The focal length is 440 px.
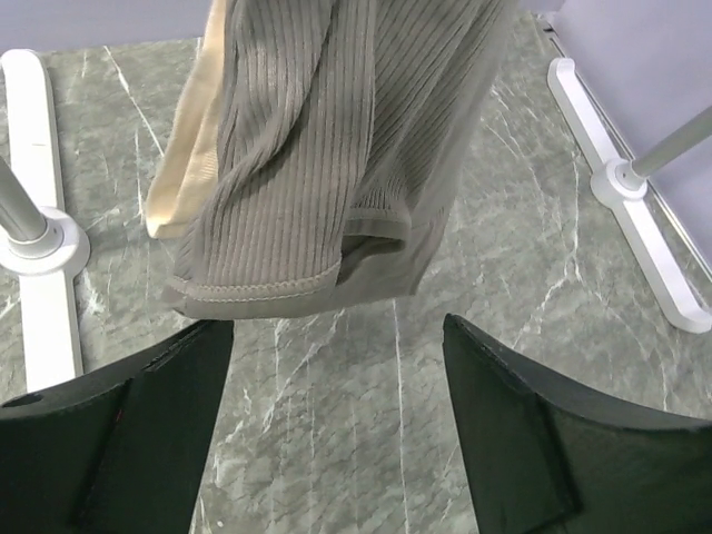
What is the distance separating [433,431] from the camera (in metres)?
0.368

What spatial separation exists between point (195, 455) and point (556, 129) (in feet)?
1.885

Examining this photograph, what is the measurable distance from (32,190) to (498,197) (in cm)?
43.9

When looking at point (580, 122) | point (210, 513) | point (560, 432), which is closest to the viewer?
point (560, 432)

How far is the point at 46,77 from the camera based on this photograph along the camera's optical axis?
1.263 feet

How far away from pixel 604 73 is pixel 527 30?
5.10 inches

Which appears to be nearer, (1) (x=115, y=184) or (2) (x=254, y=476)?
(2) (x=254, y=476)

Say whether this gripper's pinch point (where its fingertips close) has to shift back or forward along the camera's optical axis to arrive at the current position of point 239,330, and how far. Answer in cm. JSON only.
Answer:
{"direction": "forward", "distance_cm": 21.0}

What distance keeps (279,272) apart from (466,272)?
0.350 m

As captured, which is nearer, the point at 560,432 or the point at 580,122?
the point at 560,432

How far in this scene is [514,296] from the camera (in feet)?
1.442

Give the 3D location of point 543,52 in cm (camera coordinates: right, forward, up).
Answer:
(26.4, 60.3, 30.3)

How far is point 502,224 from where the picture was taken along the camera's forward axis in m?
0.470

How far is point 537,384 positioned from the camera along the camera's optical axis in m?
0.085

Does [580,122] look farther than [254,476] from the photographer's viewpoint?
Yes

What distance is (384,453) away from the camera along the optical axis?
13.84 inches

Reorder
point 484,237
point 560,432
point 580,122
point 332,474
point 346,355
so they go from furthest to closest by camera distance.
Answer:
1. point 580,122
2. point 484,237
3. point 346,355
4. point 332,474
5. point 560,432

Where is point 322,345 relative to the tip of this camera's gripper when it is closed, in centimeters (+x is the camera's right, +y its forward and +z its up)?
(-2.2, 22.3, -4.7)

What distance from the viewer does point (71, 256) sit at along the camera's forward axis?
32.7 cm

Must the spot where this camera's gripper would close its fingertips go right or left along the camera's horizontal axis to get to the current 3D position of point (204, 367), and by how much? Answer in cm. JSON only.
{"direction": "left", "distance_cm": 3.6}

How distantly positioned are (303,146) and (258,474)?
290 millimetres

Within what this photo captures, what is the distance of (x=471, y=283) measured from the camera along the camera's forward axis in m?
0.432

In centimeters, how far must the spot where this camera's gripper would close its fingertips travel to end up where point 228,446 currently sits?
22.9

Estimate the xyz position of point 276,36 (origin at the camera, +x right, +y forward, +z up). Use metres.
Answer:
(-0.018, 0.101, 0.054)

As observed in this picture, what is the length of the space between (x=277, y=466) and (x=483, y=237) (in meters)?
0.296

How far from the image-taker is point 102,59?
42.3 centimetres

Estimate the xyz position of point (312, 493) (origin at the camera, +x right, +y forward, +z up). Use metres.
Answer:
(-0.032, 0.328, -0.169)
